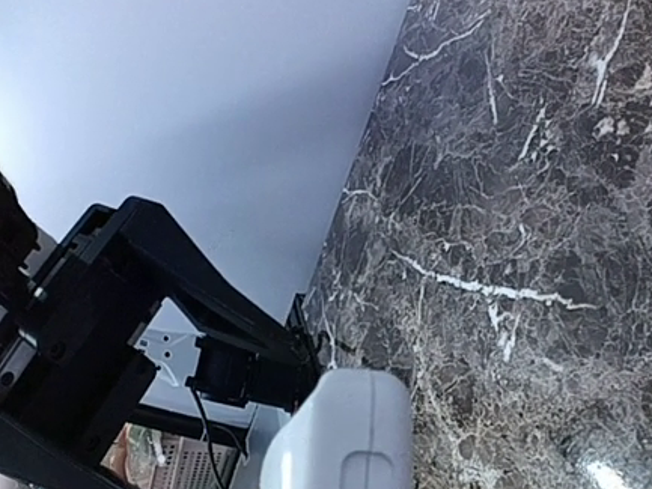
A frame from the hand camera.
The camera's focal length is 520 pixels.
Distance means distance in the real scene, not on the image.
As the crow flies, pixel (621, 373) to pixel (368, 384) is 18 centimetres.
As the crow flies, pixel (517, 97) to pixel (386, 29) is 43 centimetres.
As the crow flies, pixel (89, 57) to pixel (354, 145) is 42 centimetres.
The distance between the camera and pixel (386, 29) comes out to 71 centimetres.
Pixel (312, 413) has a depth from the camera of 7 centimetres.
